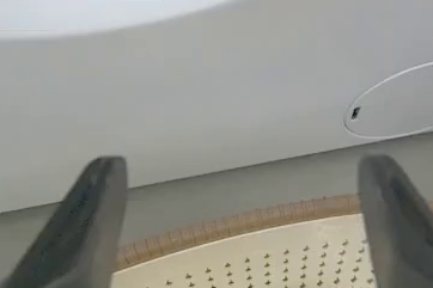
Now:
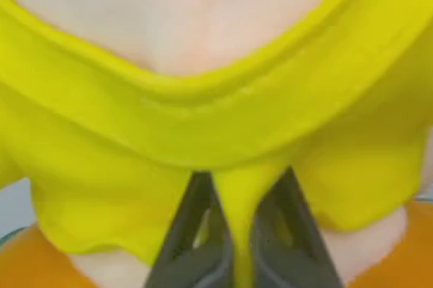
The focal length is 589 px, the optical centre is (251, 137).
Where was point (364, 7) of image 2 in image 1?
moved
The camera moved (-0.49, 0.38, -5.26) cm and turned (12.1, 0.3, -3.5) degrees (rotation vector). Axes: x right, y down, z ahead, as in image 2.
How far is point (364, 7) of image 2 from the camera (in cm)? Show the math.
In image 1: it moved, so can't triangulate
Depth by eye ≈ 9.2 cm
